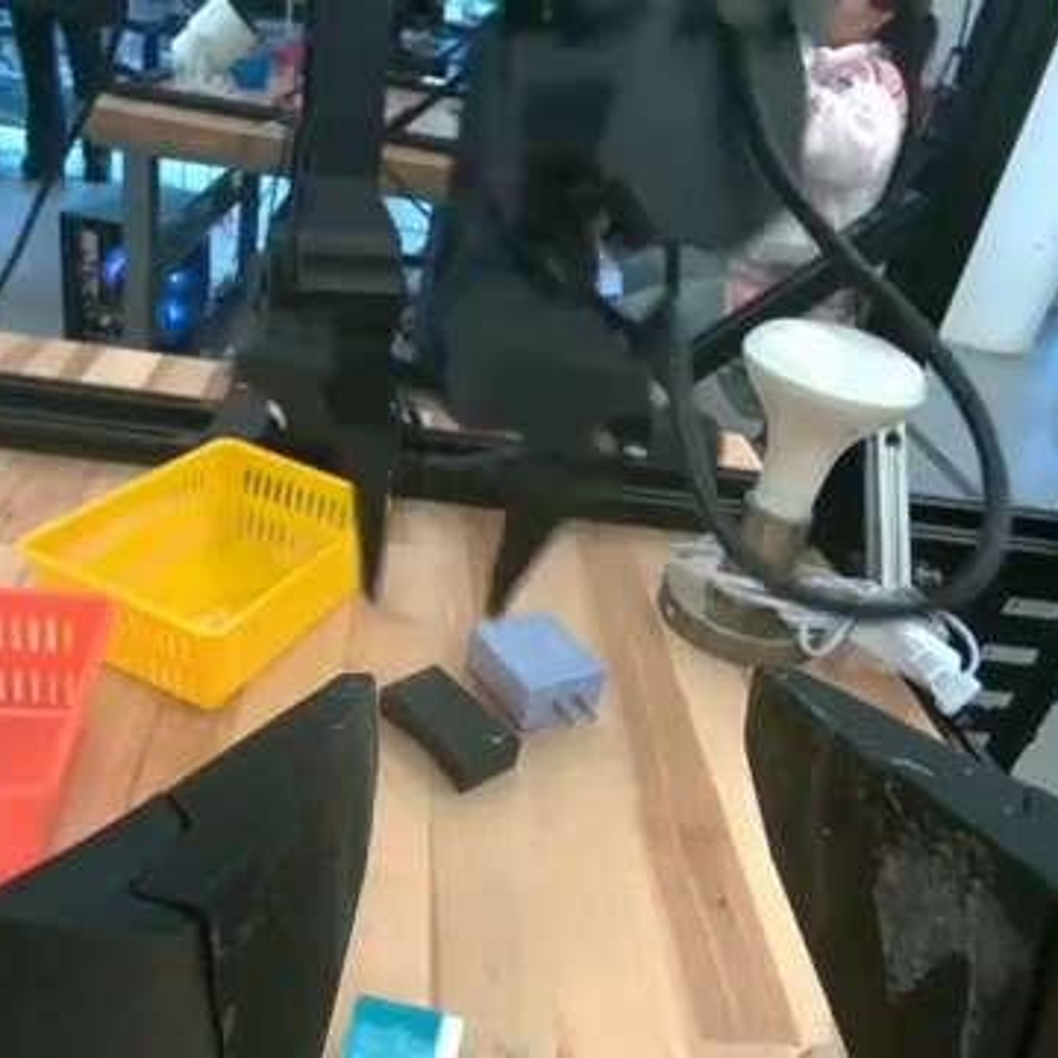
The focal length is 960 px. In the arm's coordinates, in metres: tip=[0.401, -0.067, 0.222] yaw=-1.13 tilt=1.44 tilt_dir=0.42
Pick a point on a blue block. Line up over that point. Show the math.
Blue block: at (536, 671)
Where the gripper would land: below the picture
Offset right in the picture ≈ 0.043 m
Offset up in the picture ≈ 0.284 m
Picture right, in the arm's axes = (cos(yaw), sin(yaw)) = (cos(-1.13), sin(-1.13)) = (0.427, -0.904)
Picture up, in the arm's axes = (-sin(yaw), cos(yaw)) = (0.904, 0.427)
Move = offset right × picture right + offset up × picture up = 0.043 × (0.427, -0.904) + 0.284 × (0.904, 0.427) = (0.275, 0.082) m
New position = tip + move = (0.401, -0.067) + (0.275, 0.082) = (0.676, 0.015) m
Distance to move = √(0.275² + 0.082²) = 0.287 m
Already lined up (within 0.02 m)? 0.287 ≥ 0.02, so no
